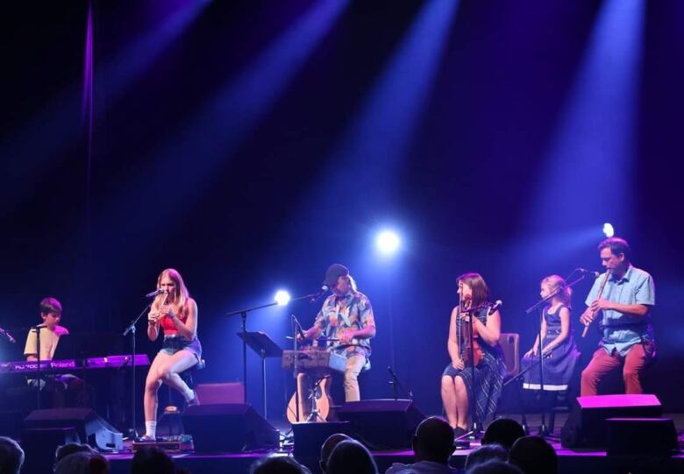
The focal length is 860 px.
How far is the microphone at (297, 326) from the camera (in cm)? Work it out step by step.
Opposite edges: (293, 314), (298, 340)
Actual span parallel to the image plane ≈ 29.7 cm
Apparent span = √((298 - 293)² + (340 - 314)²) = 26 px
Depth = focal length · actual span / apparent span = 860 · 29.7 / 26 = 982.4 cm
